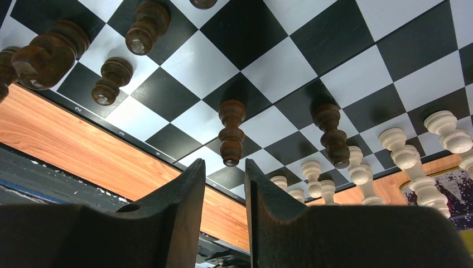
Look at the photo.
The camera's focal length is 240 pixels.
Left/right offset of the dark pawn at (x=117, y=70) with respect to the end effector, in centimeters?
left 5.6 centimeters
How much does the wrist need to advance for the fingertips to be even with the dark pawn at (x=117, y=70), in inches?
about 1.0 inches
